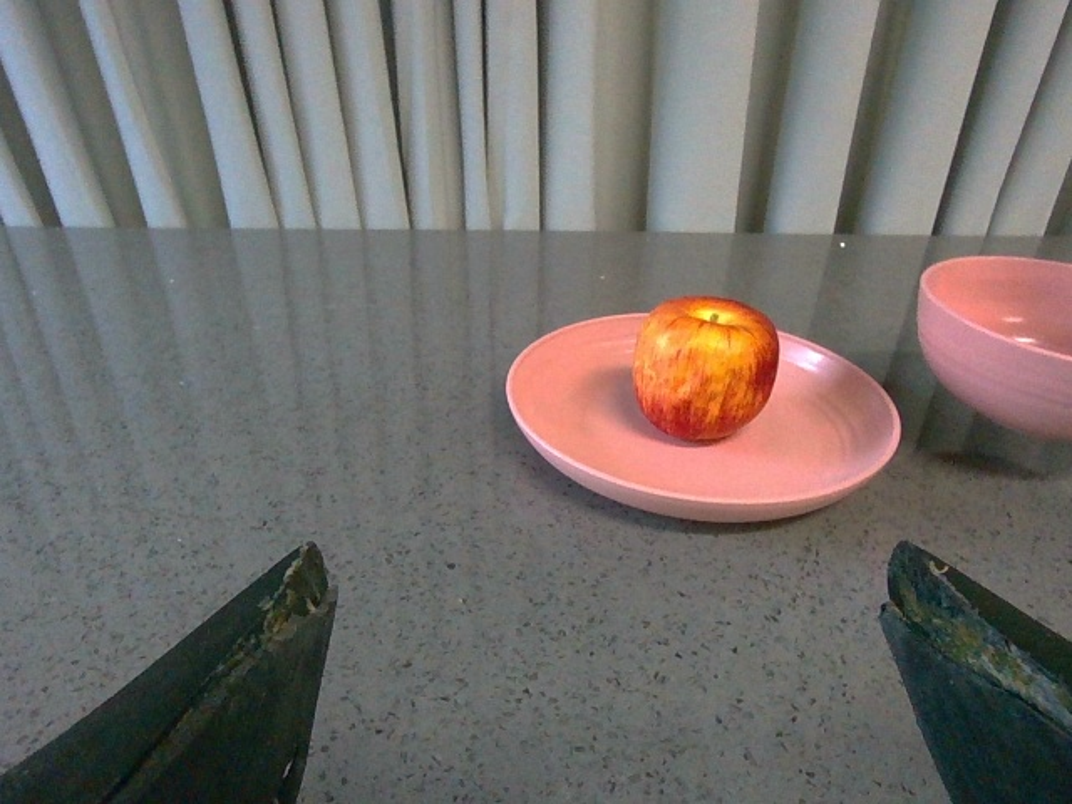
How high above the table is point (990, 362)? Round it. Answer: 3 inches
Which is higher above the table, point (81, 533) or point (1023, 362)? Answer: point (1023, 362)
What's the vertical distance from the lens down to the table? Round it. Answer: 7 inches
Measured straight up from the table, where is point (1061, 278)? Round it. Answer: 3 inches
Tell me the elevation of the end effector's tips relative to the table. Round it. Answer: 5 inches
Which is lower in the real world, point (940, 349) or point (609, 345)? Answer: point (609, 345)
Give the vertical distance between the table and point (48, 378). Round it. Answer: 0 inches
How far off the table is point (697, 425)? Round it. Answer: 1 inch
